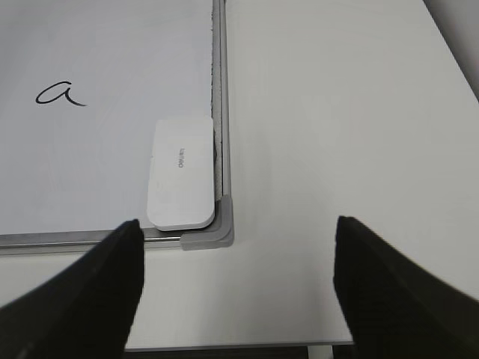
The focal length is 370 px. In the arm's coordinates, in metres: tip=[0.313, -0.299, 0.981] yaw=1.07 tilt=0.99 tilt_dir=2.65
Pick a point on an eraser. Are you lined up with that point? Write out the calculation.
Eraser: at (183, 172)
Spot straight below the gripper: (237, 334)
Error right in the image ≈ -0.051 m
Error up in the image ≈ 0.142 m
Image right, in the arm's axes = (cos(yaw), sin(yaw)) = (cos(1.07), sin(1.07)) = (0.480, 0.877)
Image up, in the arm's axes = (-sin(yaw), cos(yaw)) = (-0.877, 0.480)
Move = error right * image right + error up * image up = -0.051 * (0.480, 0.877) + 0.142 * (-0.877, 0.480) = (-0.149, 0.023) m
Goal = tip + move = (0.313, -0.299) + (-0.149, 0.023) = (0.164, -0.276) m
Length of the move = sqrt((-0.149)^2 + 0.023^2) = 0.151 m
Lined up (within 0.02 m)? 0.151 >= 0.02, so no
